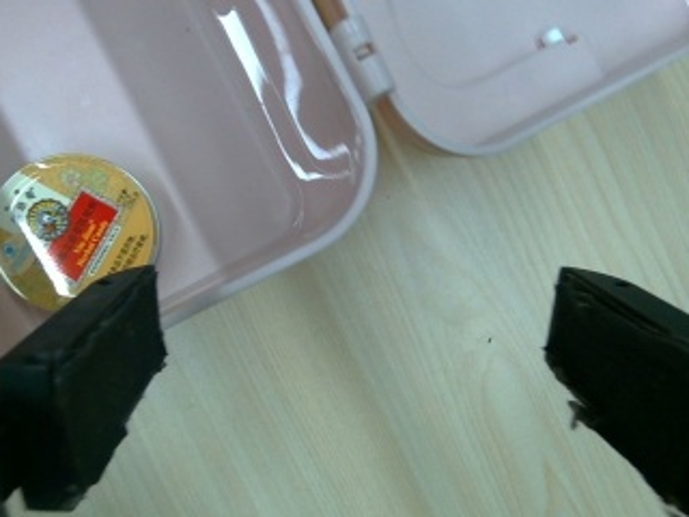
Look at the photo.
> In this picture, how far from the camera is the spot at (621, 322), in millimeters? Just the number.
75
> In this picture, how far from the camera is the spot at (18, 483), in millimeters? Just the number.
61
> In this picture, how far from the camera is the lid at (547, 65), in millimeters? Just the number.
155
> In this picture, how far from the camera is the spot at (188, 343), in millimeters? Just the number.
229
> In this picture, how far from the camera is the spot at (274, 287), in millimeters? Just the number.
237
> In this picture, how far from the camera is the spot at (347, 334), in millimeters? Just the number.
245
